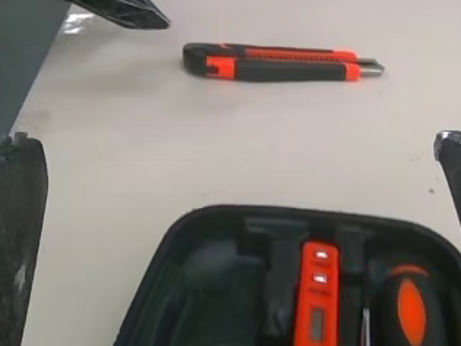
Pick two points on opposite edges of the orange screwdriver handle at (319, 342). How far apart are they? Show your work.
Physical size ≈ 1.8 cm
Edges: (295, 341), (337, 343)
Apparent size = √((337 - 295)² + (343 - 341)²) = 42 px
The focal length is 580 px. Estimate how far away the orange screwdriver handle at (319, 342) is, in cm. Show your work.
Distance = focal length · physical size / apparent size = 580 · 1.8 / 42 = 24.9 cm
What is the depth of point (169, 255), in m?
0.269
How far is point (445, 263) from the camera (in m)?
0.259
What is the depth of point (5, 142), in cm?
8.7
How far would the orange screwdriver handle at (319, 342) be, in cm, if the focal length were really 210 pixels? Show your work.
Distance = focal length · physical size / apparent size = 210 · 1.8 / 42 = 9.0 cm
